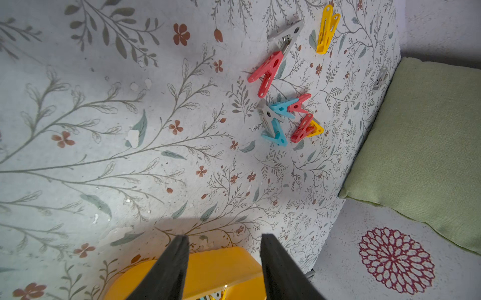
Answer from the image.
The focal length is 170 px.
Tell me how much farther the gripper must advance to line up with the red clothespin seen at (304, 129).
8.3 inches

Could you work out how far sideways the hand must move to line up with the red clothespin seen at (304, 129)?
right 5.2 inches

